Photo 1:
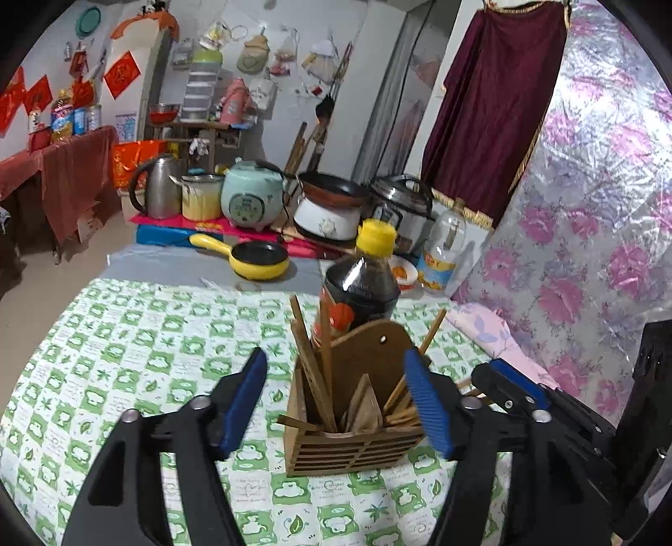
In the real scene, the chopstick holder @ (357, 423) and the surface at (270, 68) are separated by 238.1 cm, point to point.
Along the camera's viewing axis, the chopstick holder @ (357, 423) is 22.4 cm out.
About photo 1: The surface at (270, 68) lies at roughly 150.9 cm from the camera.
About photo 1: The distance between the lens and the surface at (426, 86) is 162.7 cm.
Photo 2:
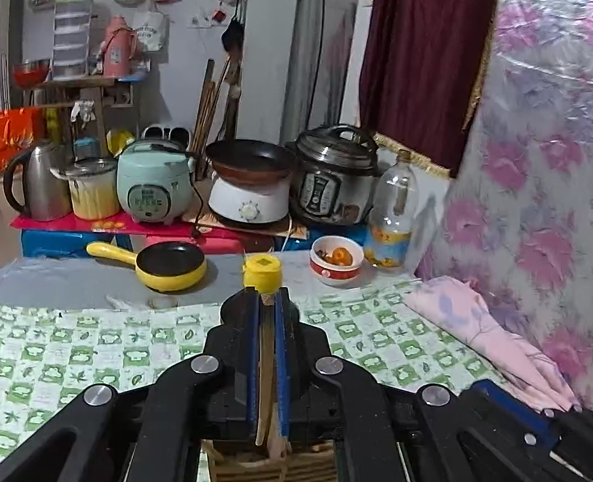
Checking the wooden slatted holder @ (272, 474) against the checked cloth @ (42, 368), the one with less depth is the wooden slatted holder.
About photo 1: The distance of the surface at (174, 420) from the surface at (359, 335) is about 16.7 cm.
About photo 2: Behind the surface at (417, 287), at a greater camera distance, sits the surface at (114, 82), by 89.6 cm.
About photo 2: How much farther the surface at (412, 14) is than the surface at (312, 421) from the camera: 70.0 cm.
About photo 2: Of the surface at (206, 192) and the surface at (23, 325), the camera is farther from the surface at (206, 192).
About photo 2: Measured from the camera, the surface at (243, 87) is 201.3 cm away.
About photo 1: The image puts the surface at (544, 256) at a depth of 46.7 cm.
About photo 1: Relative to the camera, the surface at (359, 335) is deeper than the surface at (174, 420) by 14.8 cm.
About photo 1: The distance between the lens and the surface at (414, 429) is 21.8 cm.
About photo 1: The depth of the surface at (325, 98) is 174.1 cm.
